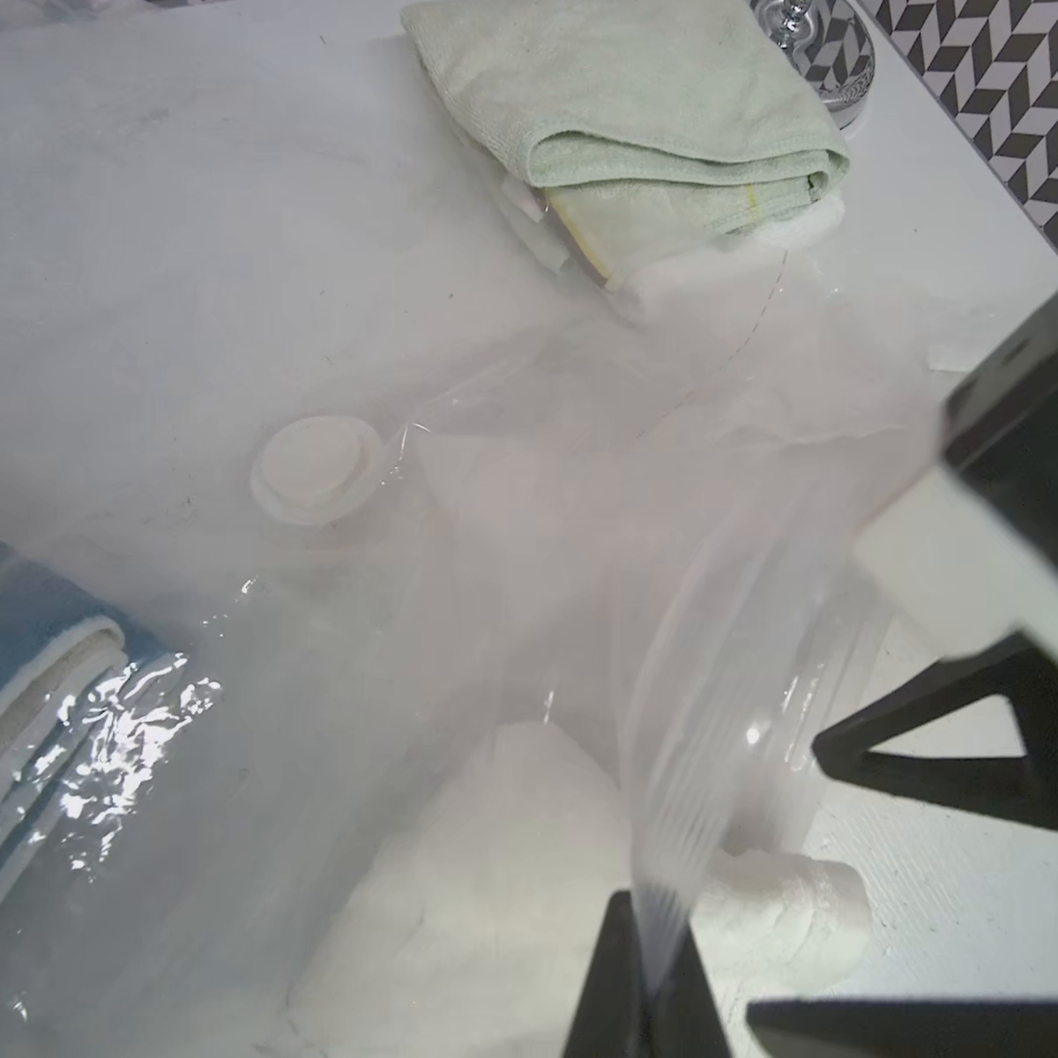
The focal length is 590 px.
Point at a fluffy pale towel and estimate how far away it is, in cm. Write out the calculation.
Position in the image: (643, 104)
Opposite edges: (452, 117), (830, 117)
Size in pixels = 830 - 452 = 378 px
True size ~ 21.1 cm
Depth = focal length * true size / size in pixels = 590 * 21.1 / 378 = 32.9 cm
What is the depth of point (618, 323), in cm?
33.4
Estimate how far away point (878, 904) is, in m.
0.269
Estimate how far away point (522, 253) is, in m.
0.341
